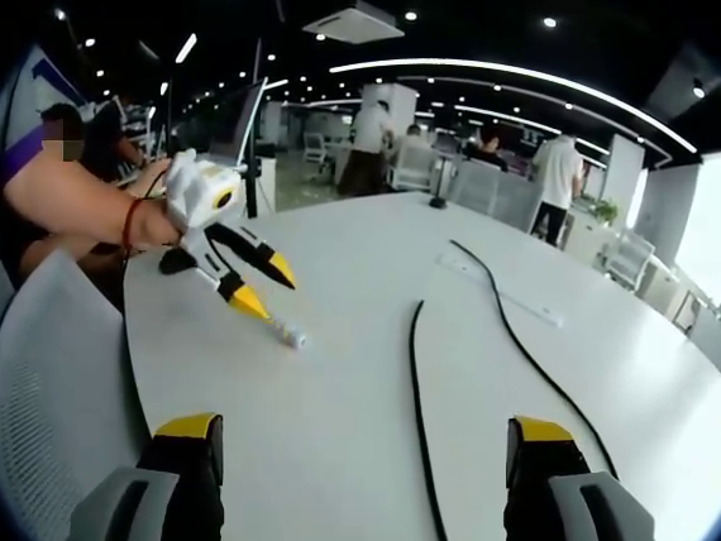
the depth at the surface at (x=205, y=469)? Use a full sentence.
In this image, the depth of the surface at (x=205, y=469) is roughly 0.057m.
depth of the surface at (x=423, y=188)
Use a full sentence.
From where the picture was taken, the surface at (x=423, y=188) is about 3.169m away.
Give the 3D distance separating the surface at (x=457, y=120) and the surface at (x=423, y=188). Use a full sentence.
The actual distance between the surface at (x=457, y=120) and the surface at (x=423, y=188) is close to 2.884m.
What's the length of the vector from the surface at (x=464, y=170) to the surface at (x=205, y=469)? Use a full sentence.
From the surface at (x=464, y=170) to the surface at (x=205, y=469) it is 1.378m.
